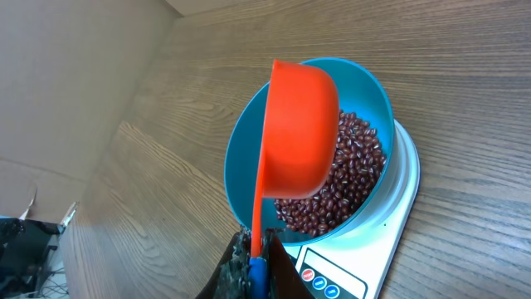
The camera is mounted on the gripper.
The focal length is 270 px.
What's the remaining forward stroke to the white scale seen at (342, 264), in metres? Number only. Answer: 0.110
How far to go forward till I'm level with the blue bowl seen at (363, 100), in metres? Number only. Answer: 0.175
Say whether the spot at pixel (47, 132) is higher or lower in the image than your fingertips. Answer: higher
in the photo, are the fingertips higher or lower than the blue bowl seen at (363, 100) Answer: lower
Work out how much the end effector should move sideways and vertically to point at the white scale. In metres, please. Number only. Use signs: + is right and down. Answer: [+0.072, +0.130]
